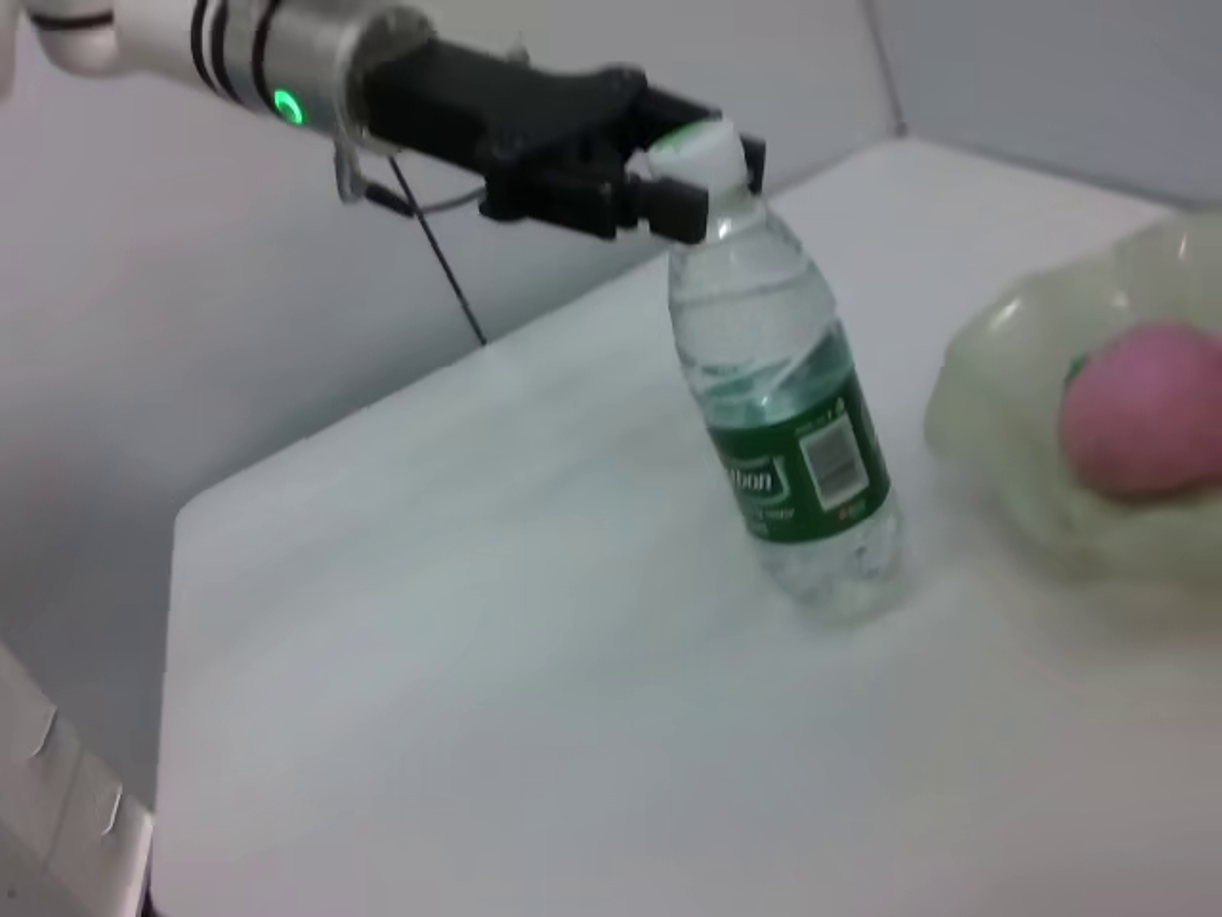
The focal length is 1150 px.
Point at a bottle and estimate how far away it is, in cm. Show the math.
Location: (766, 358)
Opposite edges: (695, 396), (847, 347)
Apparent span = √((847 − 695)² + (396 − 347)²) = 160 px
Real span ≈ 5.7 cm
Depth = focal length × real span / apparent span = 1150 × 5.7 / 160 = 41.0 cm
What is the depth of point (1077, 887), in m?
0.33
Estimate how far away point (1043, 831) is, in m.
0.35
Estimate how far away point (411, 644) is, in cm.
56.0
